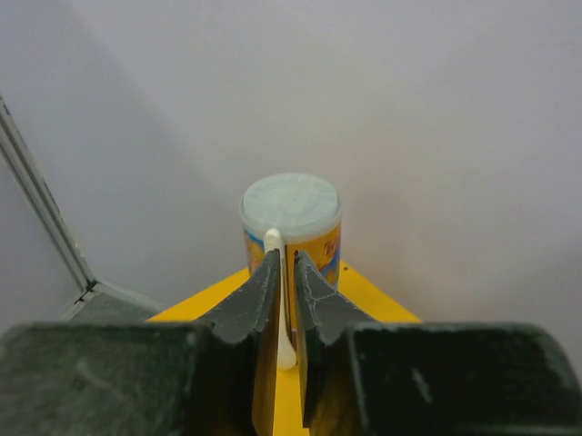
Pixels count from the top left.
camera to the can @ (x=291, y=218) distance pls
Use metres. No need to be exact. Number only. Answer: 0.21
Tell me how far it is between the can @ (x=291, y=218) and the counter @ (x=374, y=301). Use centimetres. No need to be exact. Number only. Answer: 17
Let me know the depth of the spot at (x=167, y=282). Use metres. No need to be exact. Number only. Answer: 0.72
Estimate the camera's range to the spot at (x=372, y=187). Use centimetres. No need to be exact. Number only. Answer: 40
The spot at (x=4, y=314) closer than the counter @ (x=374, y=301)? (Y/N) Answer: N
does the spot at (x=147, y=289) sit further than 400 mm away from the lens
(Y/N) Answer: Y
